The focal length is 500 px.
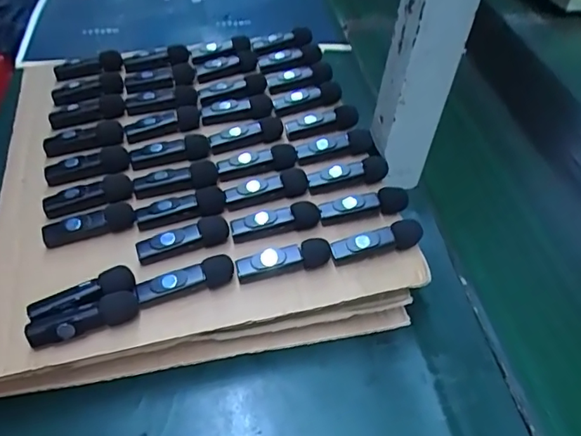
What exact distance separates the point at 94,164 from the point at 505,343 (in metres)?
0.349

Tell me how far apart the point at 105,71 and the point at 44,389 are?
30.8 centimetres

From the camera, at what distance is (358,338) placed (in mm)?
359

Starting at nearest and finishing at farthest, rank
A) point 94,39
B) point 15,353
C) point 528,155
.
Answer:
1. point 15,353
2. point 528,155
3. point 94,39

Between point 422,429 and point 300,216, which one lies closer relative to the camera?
point 422,429

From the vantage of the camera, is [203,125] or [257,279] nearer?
[257,279]

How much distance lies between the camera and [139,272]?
1.150ft

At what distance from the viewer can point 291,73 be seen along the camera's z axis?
464mm

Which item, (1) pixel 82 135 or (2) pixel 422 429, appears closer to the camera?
(2) pixel 422 429

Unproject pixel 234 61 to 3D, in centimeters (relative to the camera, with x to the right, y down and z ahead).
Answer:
(-5.5, -15.4, 49.2)

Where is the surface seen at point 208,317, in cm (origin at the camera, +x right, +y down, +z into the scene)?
(-5.3, 6.4, 32.2)

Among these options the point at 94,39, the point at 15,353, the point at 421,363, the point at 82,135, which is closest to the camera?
the point at 15,353

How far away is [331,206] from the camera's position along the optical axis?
0.365m

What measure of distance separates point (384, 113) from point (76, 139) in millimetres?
258

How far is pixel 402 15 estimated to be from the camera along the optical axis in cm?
35.2

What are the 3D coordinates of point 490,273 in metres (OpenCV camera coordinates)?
(0.167, 0.046, 0.417)

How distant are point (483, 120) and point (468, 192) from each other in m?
0.099

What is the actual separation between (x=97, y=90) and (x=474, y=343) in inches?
15.46

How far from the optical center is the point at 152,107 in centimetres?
45.2

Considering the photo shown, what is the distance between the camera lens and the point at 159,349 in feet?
1.112

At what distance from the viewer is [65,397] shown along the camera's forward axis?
0.335 metres

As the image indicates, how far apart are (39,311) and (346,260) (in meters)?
0.199

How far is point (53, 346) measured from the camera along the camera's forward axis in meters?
0.307
